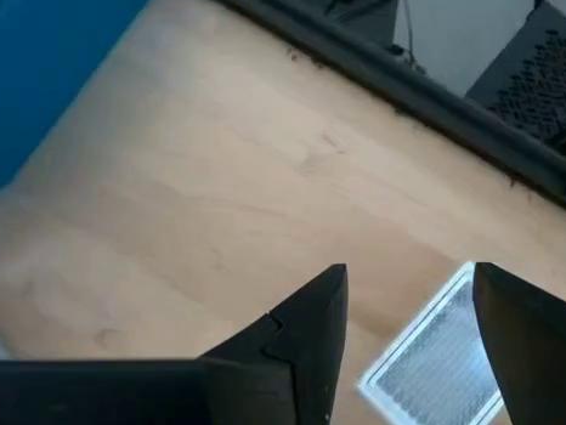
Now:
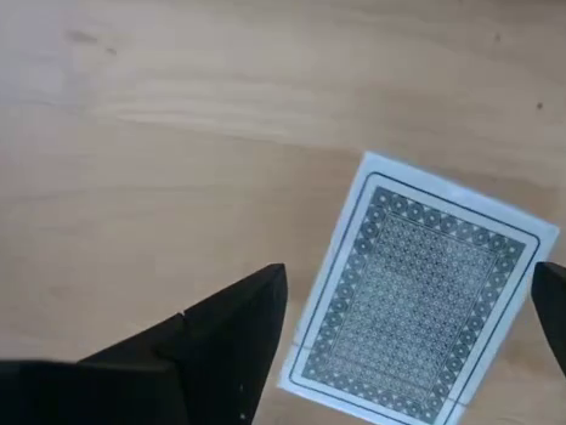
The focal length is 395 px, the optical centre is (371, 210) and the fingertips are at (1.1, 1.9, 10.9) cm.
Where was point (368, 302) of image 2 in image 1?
[436, 348]
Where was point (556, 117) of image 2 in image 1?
[561, 281]
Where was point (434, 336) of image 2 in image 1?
[467, 376]
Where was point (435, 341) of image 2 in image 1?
[467, 378]
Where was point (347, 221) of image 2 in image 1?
[438, 301]
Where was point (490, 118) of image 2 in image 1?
[527, 268]
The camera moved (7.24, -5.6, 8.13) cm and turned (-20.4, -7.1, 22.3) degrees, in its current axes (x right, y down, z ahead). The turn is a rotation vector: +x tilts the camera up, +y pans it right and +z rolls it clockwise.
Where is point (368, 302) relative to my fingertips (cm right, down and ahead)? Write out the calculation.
In image 1: (436, 348)
Lens distortion: small
Without the rotation = (436, 348) rotated by (20.4, 7.1, -22.3) degrees = (503, 164)
Disparity in y = 164 − 302 = -138 px
Pixels from centre = 164 − 210 = -46 px
Depth = (focal length × move down − pixels from centre × move ahead) ÷ disparity = (395 × (-5.6) − (-46) × 8.13) ÷ (-138) = (-2212 − (-373.98)) ÷ (-138) = -1838.02 ÷ (-138) = 13.3 cm
Right of the camera = (x − centre x) × depth ÷ focal length = (368 − 371) × 13.3 ÷ 395 = -0.1 cm
Down from the camera = (y − centre y) × depth ÷ focal length = (302 − 210) × 13.3 ÷ 395 = 3.1 cm
Offset = (right, down, depth) − fingertips = (-0.1, 3.1, 13.3) − (1.1, 1.9, 10.9) = (-1.2, 1.2, 2.4) cm
Between the fingers? no
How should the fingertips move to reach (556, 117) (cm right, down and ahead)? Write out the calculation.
In image 1: (561, 281)
Lens distortion: small
Without the rotation = (561, 281) rotated by (20.4, 7.1, -22.3) degrees = (618, 45)
Disparity in y = 45 − 117 = -72 px
Pixels from centre = 45 − 210 = -165 px
Depth = (focal length × move down − pixels from centre × move ahead) ÷ disparity = (395 × (-5.6) − (-165) × 8.13) ÷ (-72) = (-2212 − (-1341.45)) ÷ (-72) = -870.55 ÷ (-72) = 12.1 cm
Right of the camera = (x − centre x) × depth ÷ focal length = (556 − 371) × 12.1 ÷ 395 = 5.7 cm
Down from the camera = (y − centre y) × depth ÷ focal length = (117 − 210) × 12.1 ÷ 395 = -2.8 cm
Offset = (right, down, depth) − fingertips = (5.7, -2.8, 12.1) − (1.1, 1.9, 10.9) = (4.6, -4.7, 1.2) cm
Between the fingers? no
